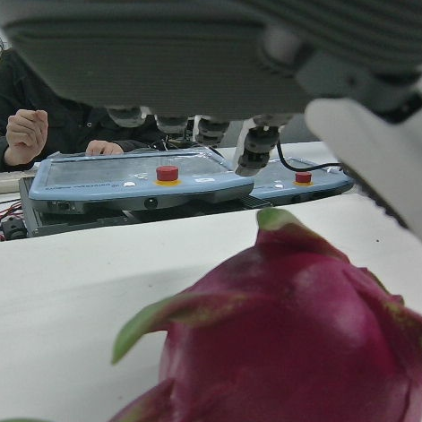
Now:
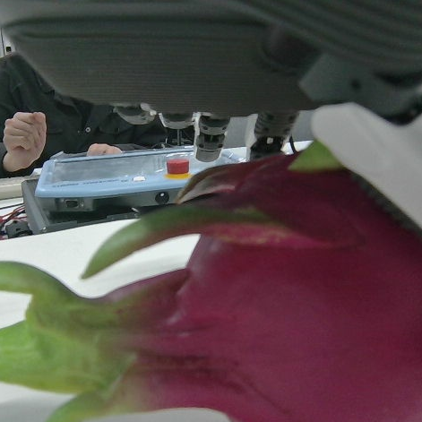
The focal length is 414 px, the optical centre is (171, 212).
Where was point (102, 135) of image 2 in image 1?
[103, 130]
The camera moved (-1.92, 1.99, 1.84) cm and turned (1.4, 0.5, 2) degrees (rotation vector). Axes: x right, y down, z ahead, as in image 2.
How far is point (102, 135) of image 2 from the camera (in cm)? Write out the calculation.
Same point in image 1: (103, 130)
Lens distortion: small
Corrected for the turn = (103, 130) rotated by (-1.4, -0.5, -2) degrees = (97, 143)
Shift in y = 143 − 135 = 8 px, too small to triangulate
Depth by eye ≈ 117.8 cm
